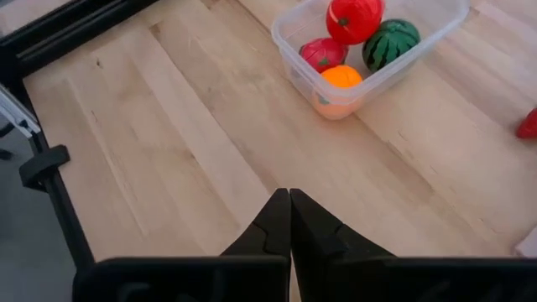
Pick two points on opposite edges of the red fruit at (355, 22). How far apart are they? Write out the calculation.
Physical size ≈ 5.7 cm
Opposite edges: (325, 22), (380, 22)
Size in pixels = 380 − 325 = 55 px
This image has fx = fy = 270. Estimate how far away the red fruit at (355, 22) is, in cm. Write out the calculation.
Depth = focal length × physical size ÷ size in pixels = 270 × 5.7 ÷ 55 = 28.0 cm
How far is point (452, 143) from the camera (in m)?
0.297
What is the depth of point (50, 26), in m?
0.421
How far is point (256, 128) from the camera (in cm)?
33.2
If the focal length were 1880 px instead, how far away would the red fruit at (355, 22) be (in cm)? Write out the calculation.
Depth = focal length × physical size ÷ size in pixels = 1880 × 5.7 ÷ 55 = 194.8 cm
